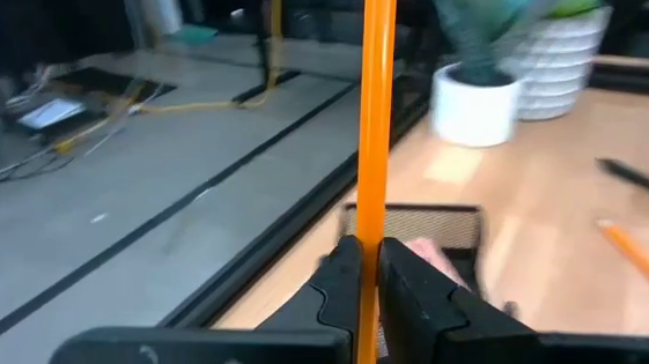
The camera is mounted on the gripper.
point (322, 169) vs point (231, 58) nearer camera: point (322, 169)
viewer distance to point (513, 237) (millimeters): 327
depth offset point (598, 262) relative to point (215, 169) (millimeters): -1799
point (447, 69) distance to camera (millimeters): 476
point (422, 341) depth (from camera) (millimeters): 62
